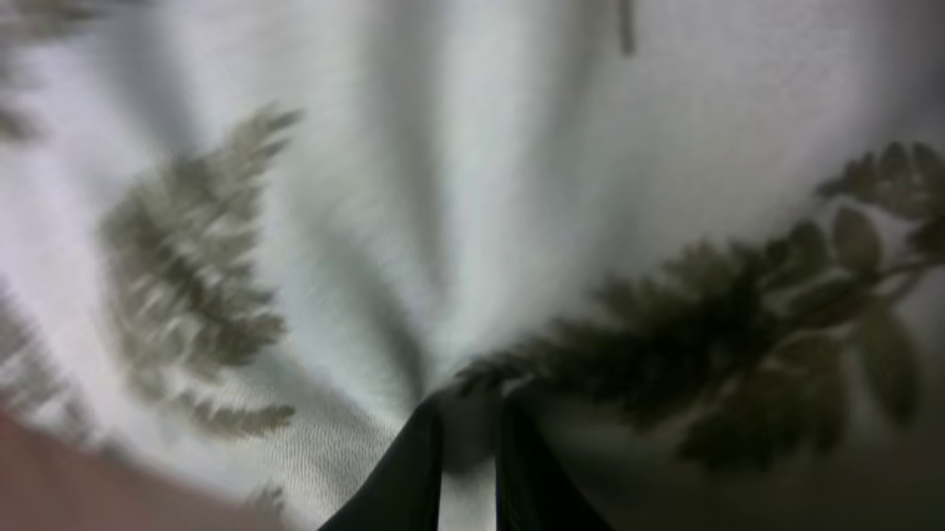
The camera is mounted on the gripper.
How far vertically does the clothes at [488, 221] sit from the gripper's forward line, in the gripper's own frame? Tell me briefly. 4.3cm up relative to the gripper axis.
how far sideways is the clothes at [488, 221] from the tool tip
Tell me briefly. From here, 0.4cm right.
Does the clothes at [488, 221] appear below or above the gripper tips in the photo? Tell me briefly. The clothes at [488, 221] appears above the gripper tips in the photo.
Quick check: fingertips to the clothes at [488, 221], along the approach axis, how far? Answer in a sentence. That'd be 0.8cm.
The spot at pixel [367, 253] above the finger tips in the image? Yes.
